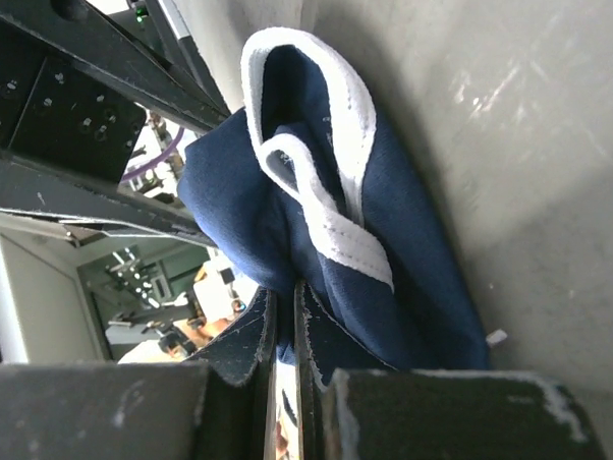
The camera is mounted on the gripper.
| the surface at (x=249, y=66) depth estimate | 0.094 metres. |
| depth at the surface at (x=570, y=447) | 0.030 metres. |
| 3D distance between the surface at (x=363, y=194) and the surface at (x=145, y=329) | 1.133 metres. |
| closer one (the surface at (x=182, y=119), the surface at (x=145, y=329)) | The surface at (x=182, y=119). |
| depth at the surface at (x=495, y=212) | 0.066 metres. |
